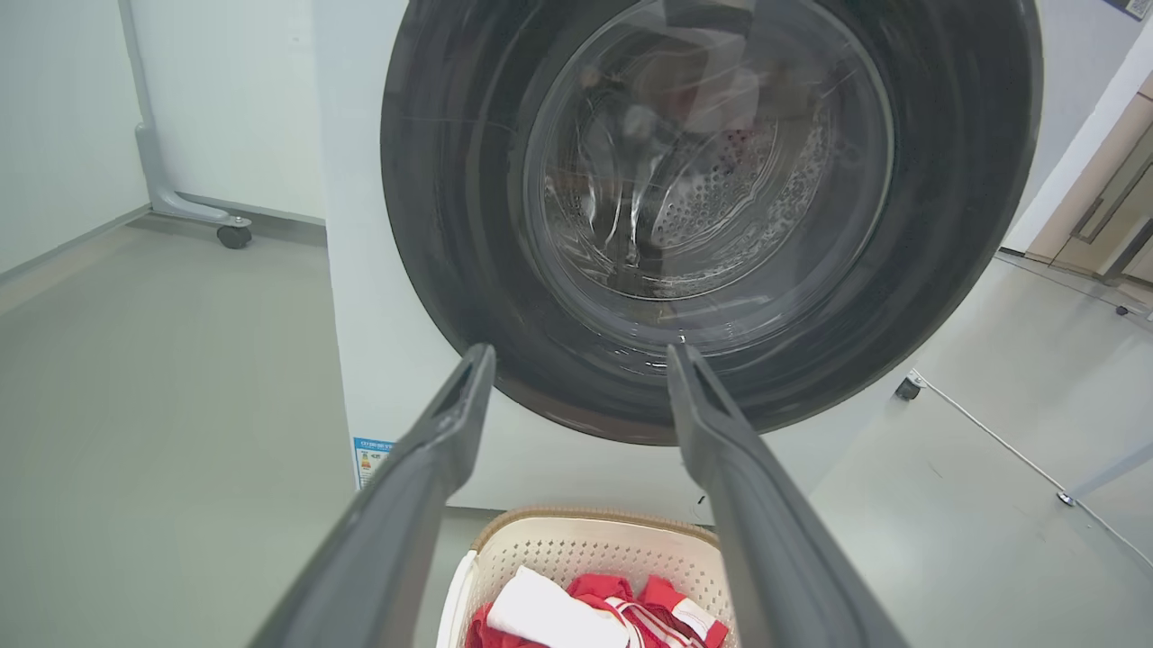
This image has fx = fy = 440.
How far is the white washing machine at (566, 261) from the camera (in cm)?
37.7
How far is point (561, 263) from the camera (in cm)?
40.1
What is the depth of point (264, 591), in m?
0.472
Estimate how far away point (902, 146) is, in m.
0.334
